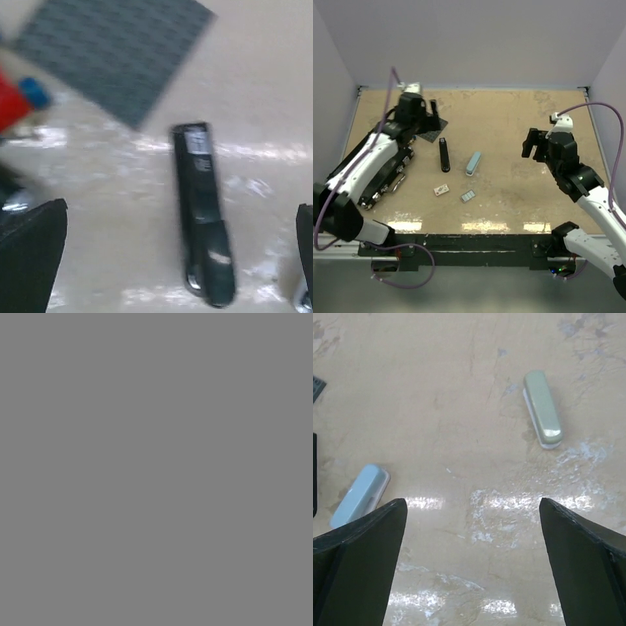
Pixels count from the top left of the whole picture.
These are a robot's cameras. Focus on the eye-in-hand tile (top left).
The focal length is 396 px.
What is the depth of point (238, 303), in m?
0.35
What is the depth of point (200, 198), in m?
0.30
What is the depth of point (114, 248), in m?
0.34
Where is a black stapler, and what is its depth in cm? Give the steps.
Location: (202, 210)
Endpoints: (195, 122), (212, 306)
Span in the image = √((212 − 195)² + (306 − 122)²) = 185 px
True span ≈ 14.3 cm
Depth = focal length × true span ÷ span in the image = 396 × 14.3 ÷ 185 = 30.6 cm
